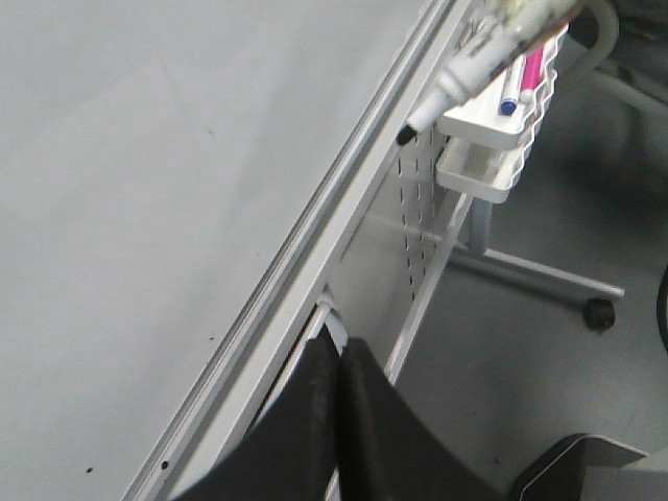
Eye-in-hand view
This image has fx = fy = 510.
estimated 3D distance, the wheeled stand leg at column 597, row 311 to the white basket at column 491, row 129 = 26.2 inches
camera depth of the spot at column 2, row 294 = 6.3 inches
the spot at column 425, row 403 camera range = 37.5 inches
viewer distance to the wheeled stand leg at column 597, row 311 = 38.4 inches
